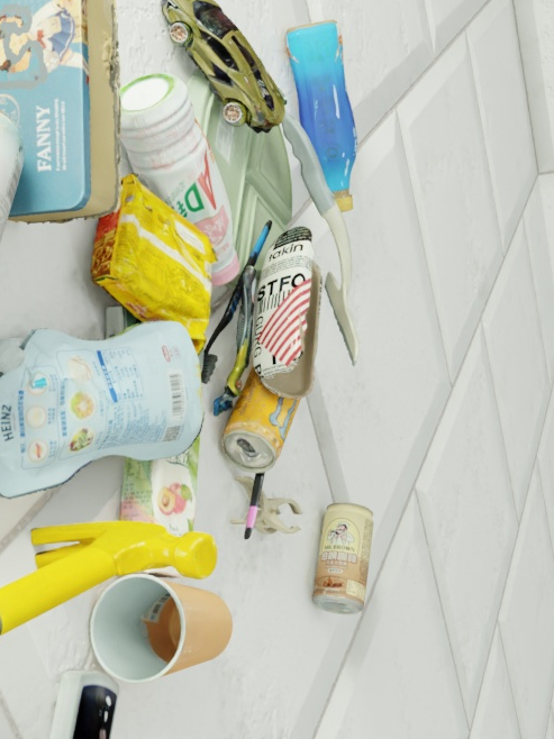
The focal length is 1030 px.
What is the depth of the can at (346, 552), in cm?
117.2
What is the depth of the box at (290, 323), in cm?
99.9
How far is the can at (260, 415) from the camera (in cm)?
101.7
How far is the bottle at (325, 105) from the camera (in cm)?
120.4
